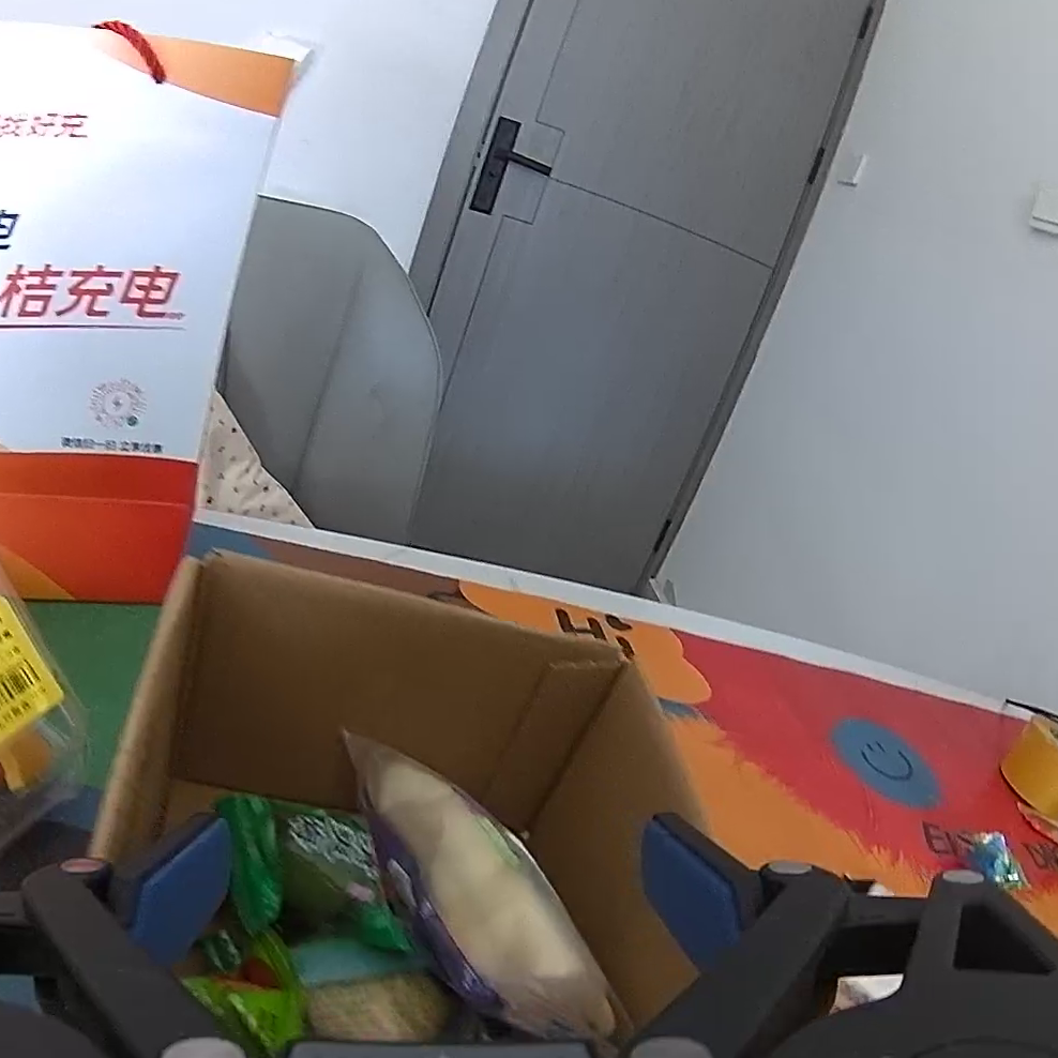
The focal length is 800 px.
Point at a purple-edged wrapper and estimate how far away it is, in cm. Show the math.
Pixel: (480, 883)
Opposite edges: (412, 928), (527, 853)
Span in pixels = sqrt((527 - 412)**2 + (928 - 853)**2) = 137 px
Real span ~ 4.0 cm
Distance = focal length * real span / span in pixels = 800 * 4.0 / 137 = 23.4 cm
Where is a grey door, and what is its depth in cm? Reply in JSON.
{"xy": [598, 273], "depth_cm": 170.6}
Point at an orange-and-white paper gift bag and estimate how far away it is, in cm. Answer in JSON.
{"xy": [30, 327], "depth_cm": 27.9}
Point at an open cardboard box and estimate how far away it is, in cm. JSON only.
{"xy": [383, 659], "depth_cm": 26.3}
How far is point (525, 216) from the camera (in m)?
1.625
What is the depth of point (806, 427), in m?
1.561
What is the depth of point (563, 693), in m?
0.277
